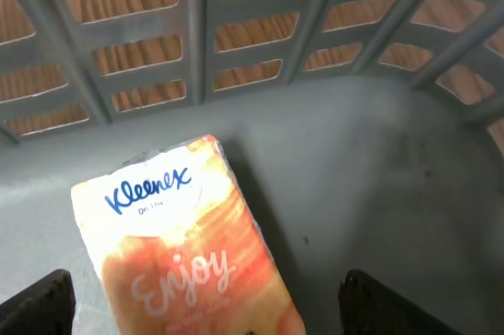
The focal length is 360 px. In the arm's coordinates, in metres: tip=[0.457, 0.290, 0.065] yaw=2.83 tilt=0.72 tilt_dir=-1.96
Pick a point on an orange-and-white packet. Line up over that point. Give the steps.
Orange-and-white packet: at (198, 296)
Where the gripper would land: (200, 289)
Error right in the image ≈ -0.001 m
Error up in the image ≈ -0.001 m
Image right, in the arm's axes = (cos(yaw), sin(yaw)) = (cos(2.83), sin(2.83)) = (-0.952, 0.307)
Image up, in the arm's axes = (-sin(yaw), cos(yaw)) = (-0.307, -0.952)
Move = error right × image right + error up × image up = -0.001 × (-0.952, 0.307) + (-0.001) × (-0.307, -0.952) = (0.001, 0.001) m
Target = tip + move = (0.457, 0.290) + (0.001, 0.001) = (0.458, 0.291) m
Distance to move = √(0.001² + 0.001²) = 0.001 m
Lined up before the move (within 0.02 m)? 0.001 < 0.02, so yes
